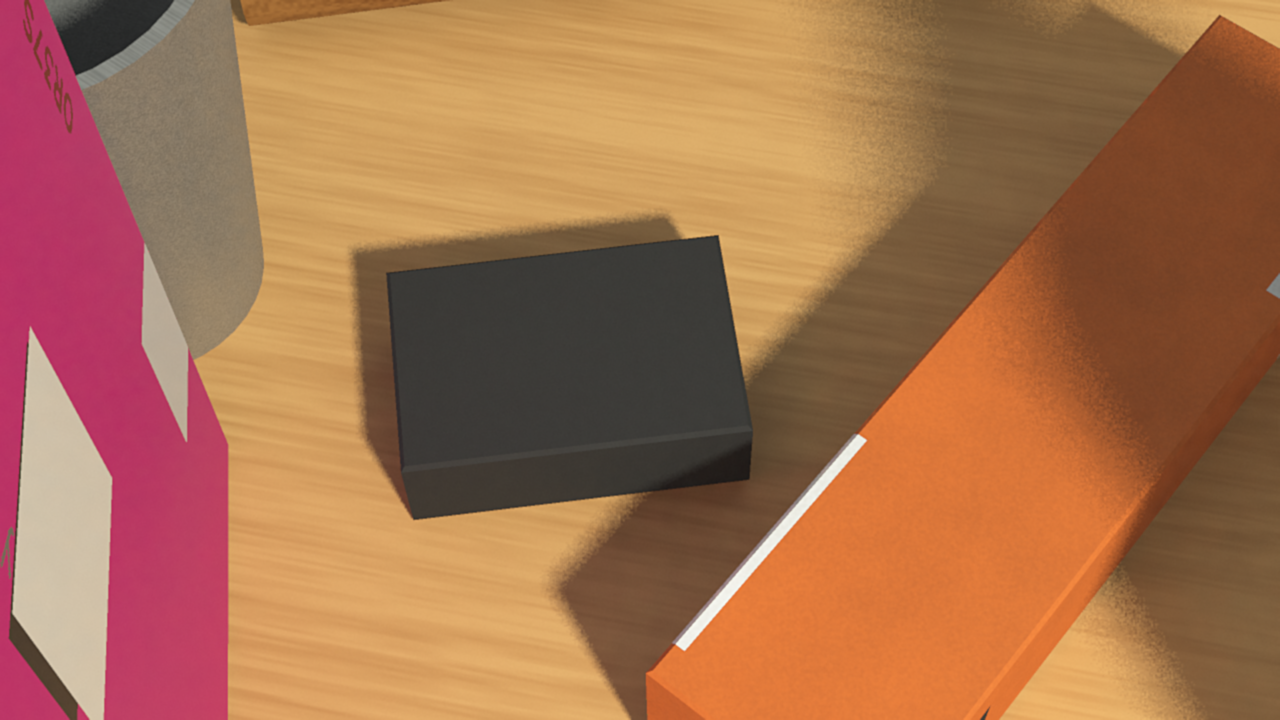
Which has the larger depth value, the surface at [709, 177] or the surface at [1238, 363]? Reply in plain English. The surface at [709, 177], by depth.
Farther one, the box at [567, 377] or the surface at [26, 690]? Reply in plain English. the box at [567, 377]
In terms of distance to the camera, which is greater: the surface at [475, 421] or the surface at [842, 31]? Reply in plain English. My answer is the surface at [842, 31].
distance from camera to the surface at [1218, 276]? Reply in plain English. The surface at [1218, 276] sits about 355 mm away.
is the surface at [546, 348] closer than 250 mm to the camera
True or false? False
